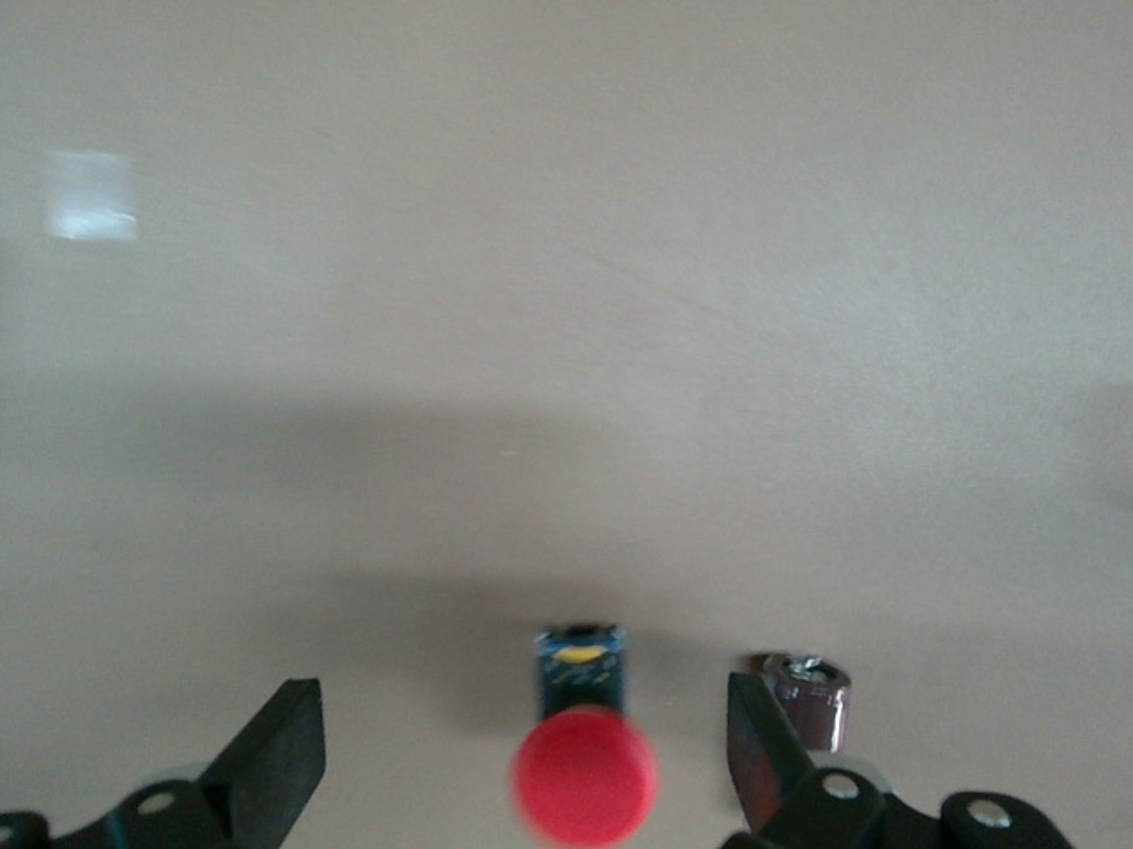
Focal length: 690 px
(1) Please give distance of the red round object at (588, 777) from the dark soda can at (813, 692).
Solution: 9.0 cm.
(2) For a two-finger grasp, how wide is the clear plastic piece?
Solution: 3.0 cm.
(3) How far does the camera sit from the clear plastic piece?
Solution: 23.9 cm.
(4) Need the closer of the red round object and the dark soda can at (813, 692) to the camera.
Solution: The red round object.
